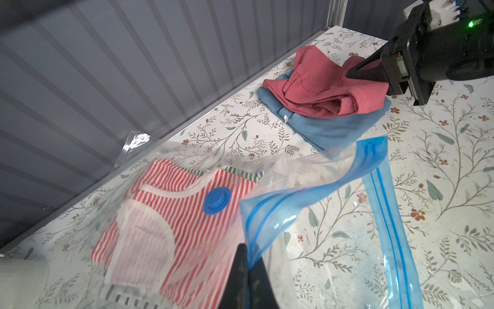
| farther target (the folded blue garment, the round blue valve cap) | The folded blue garment. |
| width of the round blue valve cap | 3.8 centimeters. |
